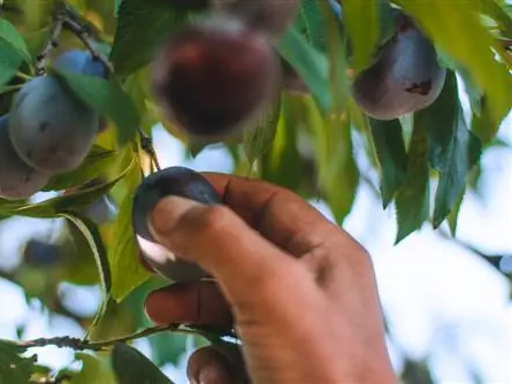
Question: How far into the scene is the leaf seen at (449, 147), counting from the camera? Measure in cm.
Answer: 73.8 cm

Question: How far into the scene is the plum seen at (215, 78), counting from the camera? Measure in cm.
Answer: 58.0 cm

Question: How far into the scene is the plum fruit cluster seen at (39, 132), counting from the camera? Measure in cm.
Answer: 67.9 cm

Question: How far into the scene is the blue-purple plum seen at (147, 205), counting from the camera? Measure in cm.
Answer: 69.3 cm

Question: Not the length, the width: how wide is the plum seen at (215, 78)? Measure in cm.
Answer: 4.2 cm

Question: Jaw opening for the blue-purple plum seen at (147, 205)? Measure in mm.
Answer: 38 mm

